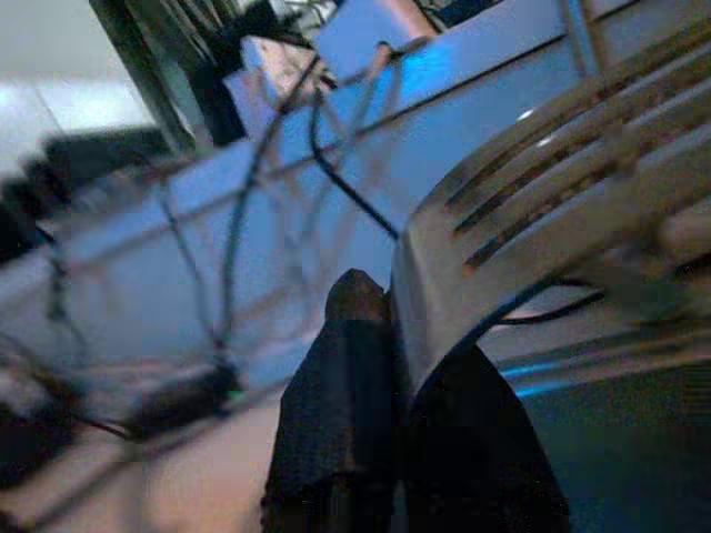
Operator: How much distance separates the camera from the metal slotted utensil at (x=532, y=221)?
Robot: Around 6.5 centimetres.
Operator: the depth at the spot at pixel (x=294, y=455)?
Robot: Around 6.0 centimetres.
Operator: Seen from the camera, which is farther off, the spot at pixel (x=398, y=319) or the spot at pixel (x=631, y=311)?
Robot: The spot at pixel (x=631, y=311).
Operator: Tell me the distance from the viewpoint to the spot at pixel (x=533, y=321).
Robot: Around 35.5 centimetres.
